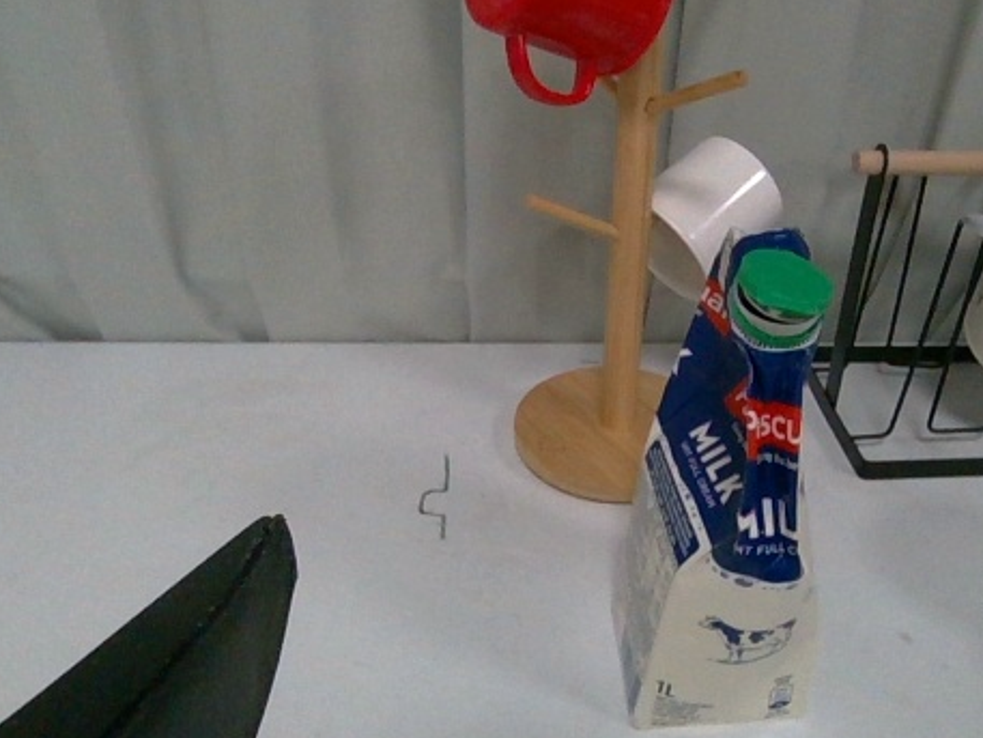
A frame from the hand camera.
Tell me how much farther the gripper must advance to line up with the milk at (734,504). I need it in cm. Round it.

16 cm.

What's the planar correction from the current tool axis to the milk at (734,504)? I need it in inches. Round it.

Right: 2 in, then down: 5 in.

